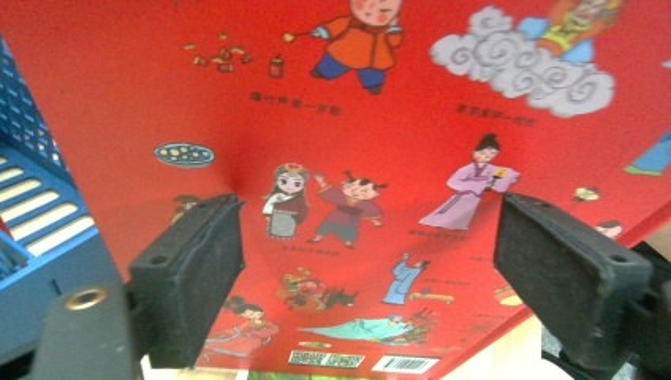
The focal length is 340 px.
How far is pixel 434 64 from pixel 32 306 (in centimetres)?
20.6

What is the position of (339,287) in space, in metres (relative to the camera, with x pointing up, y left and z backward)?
(-0.038, -0.002, -0.131)

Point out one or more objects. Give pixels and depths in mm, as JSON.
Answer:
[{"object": "barcode", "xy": [404, 363], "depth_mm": 201}]

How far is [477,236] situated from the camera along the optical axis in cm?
10.2

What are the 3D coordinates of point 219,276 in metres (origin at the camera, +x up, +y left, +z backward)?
(-0.020, 0.027, -0.080)

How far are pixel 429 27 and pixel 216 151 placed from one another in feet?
0.17

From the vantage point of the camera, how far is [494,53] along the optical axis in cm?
7.2

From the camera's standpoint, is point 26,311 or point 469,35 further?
point 26,311

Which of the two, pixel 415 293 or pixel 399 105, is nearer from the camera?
pixel 399 105

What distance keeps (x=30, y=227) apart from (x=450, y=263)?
315mm

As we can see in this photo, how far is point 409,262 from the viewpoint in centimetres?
11.5

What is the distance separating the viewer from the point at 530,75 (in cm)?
7.6

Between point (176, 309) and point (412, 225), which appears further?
point (412, 225)

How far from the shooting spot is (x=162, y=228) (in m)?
0.10

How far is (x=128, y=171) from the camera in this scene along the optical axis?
82mm

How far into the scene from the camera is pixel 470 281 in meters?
0.13

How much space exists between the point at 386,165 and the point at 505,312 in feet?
0.38

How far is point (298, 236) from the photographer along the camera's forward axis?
3.99 inches
